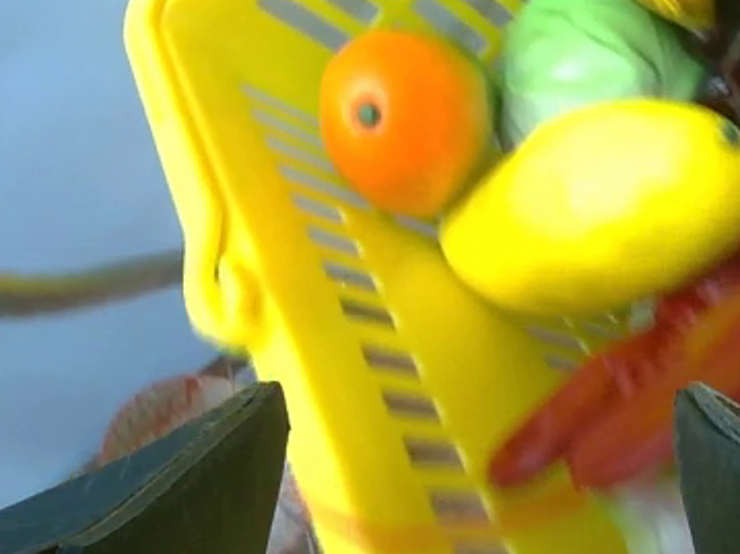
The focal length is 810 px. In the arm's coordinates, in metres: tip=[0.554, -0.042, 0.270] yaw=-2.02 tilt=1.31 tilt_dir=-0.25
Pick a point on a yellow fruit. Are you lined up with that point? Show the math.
Yellow fruit: at (600, 204)
Where the gripper would land if it went straight down: (579, 434)
Error right in the image ~ -0.005 m, ignoring height (the point only appears right of the landing spot because of the viewpoint)
Error up in the image ~ 0.070 m
Image right, in the arm's axes = (cos(yaw), sin(yaw)) = (cos(-2.02), sin(-2.02)) = (-0.434, -0.901)
Image up, in the arm's axes = (-sin(yaw), cos(yaw)) = (0.901, -0.434)
Move = error right * image right + error up * image up = -0.005 * (-0.434, -0.901) + 0.070 * (0.901, -0.434) = (0.065, -0.026) m
New position = tip + move = (0.554, -0.042) + (0.065, -0.026) = (0.619, -0.068) m
Distance to move = sqrt(0.065**2 + (-0.026)**2) = 0.070 m
Lined up (within 0.02 m)? 0.070 >= 0.02, so no
